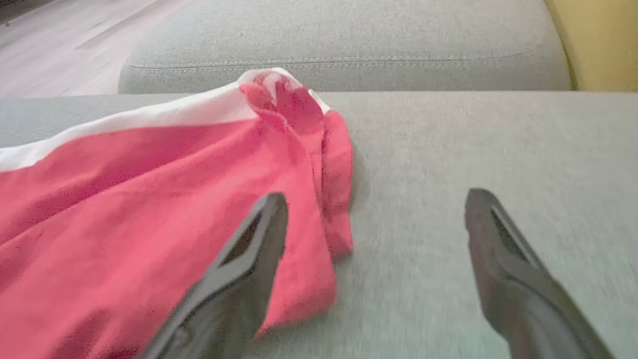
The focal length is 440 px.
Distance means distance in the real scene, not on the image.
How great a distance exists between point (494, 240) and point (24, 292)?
0.523ft

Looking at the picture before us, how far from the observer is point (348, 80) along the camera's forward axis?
1.574ft

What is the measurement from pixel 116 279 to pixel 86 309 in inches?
0.56

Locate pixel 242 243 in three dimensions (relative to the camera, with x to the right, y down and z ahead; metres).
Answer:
(-0.016, 0.013, 0.095)

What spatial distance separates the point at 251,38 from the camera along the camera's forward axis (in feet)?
1.744

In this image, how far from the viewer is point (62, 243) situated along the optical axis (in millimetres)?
174

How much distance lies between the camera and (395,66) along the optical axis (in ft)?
1.519

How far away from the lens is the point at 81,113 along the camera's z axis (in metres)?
0.376

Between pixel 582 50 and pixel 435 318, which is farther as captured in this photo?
pixel 582 50

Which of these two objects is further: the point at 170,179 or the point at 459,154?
the point at 459,154

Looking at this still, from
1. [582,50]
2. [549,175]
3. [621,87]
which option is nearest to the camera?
[549,175]

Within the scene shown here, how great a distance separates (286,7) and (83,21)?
1.932 metres

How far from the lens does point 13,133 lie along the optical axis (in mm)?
352

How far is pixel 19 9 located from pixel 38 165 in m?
2.940

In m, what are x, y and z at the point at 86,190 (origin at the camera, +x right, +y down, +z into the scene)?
(-0.100, 0.005, 0.203)

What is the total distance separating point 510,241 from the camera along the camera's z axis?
8.7 centimetres

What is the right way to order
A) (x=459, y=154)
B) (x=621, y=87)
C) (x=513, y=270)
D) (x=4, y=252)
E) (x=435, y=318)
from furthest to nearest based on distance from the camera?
1. (x=621, y=87)
2. (x=459, y=154)
3. (x=4, y=252)
4. (x=435, y=318)
5. (x=513, y=270)

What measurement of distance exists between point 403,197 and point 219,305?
14.2 centimetres

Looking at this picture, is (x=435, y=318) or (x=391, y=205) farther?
(x=391, y=205)

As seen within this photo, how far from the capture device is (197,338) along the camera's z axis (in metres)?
0.072

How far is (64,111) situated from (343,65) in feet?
0.862

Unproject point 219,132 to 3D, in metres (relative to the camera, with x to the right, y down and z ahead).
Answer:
(-0.049, -0.024, 0.226)

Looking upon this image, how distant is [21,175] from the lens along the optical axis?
8.62 inches
